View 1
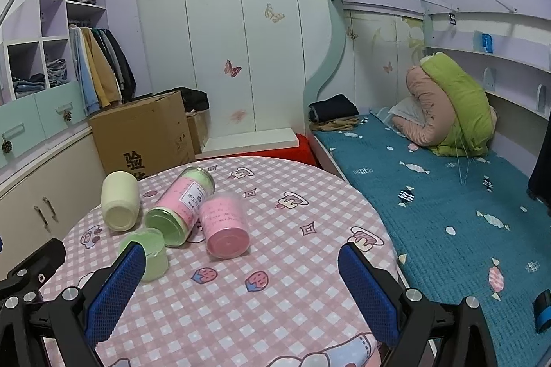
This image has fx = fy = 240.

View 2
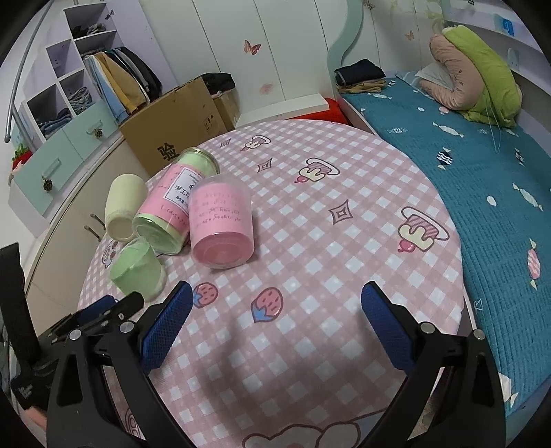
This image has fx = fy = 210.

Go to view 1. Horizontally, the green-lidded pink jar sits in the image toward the left.
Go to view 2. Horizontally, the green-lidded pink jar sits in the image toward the left.
